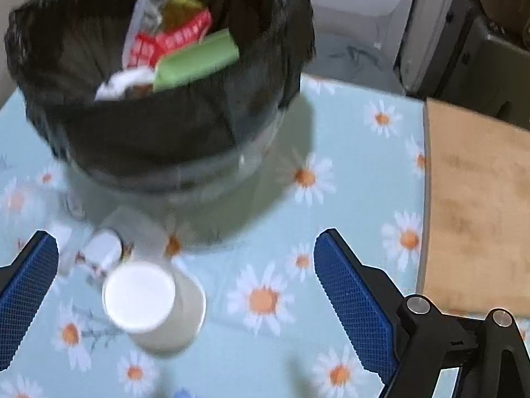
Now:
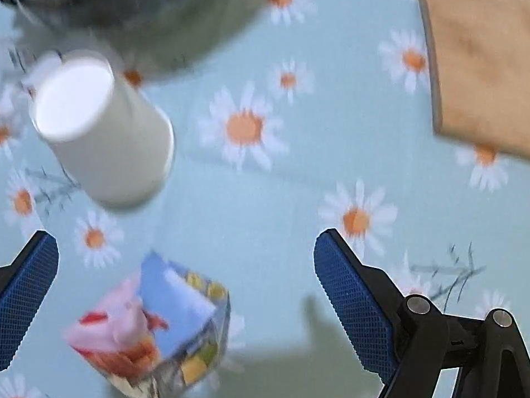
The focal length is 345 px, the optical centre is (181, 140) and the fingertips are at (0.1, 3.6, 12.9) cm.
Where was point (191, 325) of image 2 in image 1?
out of view
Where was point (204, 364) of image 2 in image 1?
out of view
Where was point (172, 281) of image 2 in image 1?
out of view
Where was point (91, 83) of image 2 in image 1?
[154, 285]
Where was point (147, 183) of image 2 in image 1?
[182, 339]
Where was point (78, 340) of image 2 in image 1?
out of view
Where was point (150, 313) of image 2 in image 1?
out of view
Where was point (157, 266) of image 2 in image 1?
out of view
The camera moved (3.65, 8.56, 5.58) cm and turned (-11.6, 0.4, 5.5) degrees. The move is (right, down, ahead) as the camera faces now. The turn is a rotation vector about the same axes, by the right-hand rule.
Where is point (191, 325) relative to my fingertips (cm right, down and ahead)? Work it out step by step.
Match in image 1: out of view, so can't triangulate
Depth ≈ 16.9 cm
Right of the camera ≈ 0.6 cm
Down from the camera ≈ 10.1 cm
Offset = (right, down, depth) - fingertips = (0.6, 10.1, 16.9) - (0.1, 3.6, 12.9) = (0.5, 6.5, 4.0) cm
Would the fingertips close on that exact spot? no
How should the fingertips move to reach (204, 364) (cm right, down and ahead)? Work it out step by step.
Match in image 1: out of view, so can't triangulate
Depth ≈ 17.2 cm
Right of the camera ≈ 1.4 cm
Down from the camera ≈ 13.2 cm
Offset = (right, down, depth) - fingertips = (1.4, 13.2, 17.2) - (0.1, 3.6, 12.9) = (1.3, 9.6, 4.3) cm
Would the fingertips close on that exact spot? no
